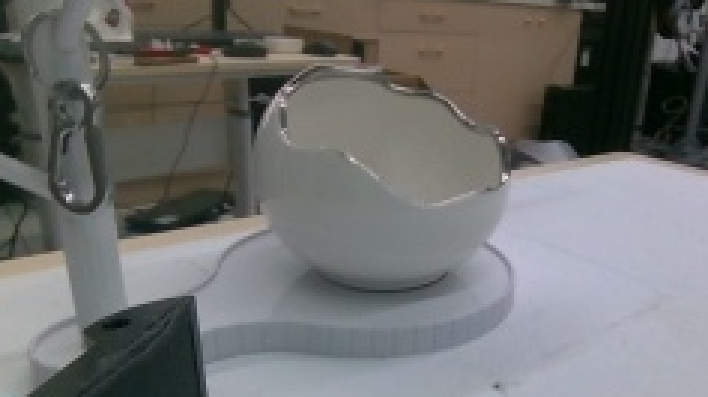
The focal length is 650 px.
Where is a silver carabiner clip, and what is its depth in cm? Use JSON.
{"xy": [76, 97], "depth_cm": 23.1}
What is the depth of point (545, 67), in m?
3.537
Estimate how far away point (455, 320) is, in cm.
32.1
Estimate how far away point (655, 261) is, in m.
0.461
